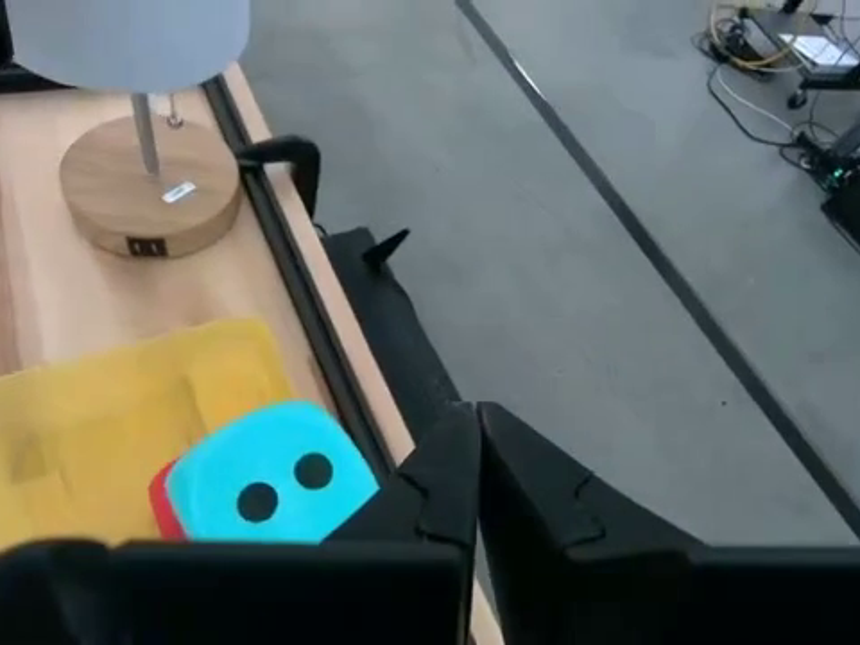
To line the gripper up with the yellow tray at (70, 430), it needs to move 25 centimetres to the left.
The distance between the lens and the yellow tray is 40 centimetres.
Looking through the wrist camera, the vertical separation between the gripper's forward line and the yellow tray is 15 centimetres down.
